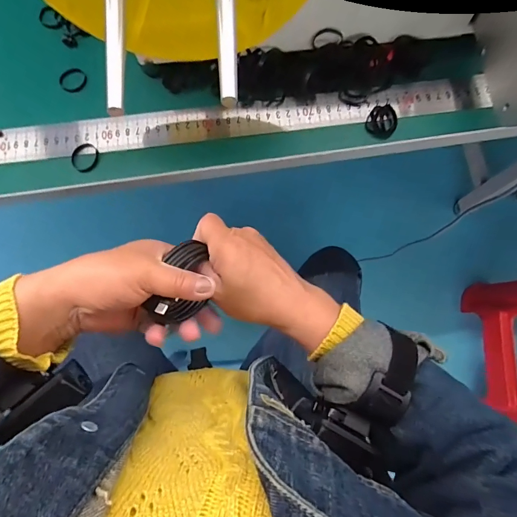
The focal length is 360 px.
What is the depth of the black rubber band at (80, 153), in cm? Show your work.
Endpoints: (85, 143), (85, 173)
Physical size ≈ 2.9 cm
Size in pixels = 173 − 143 = 30 px
Distance = focal length × physical size / size in pixels = 360 × 2.9 / 30 = 34.8 cm
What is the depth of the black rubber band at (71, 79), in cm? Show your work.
Endpoints: (58, 80), (87, 80)
Physical size ≈ 3.0 cm
Size in pixels = 87 − 58 = 29 px
Distance = focal length × physical size / size in pixels = 360 × 3.0 / 29 = 37.2 cm
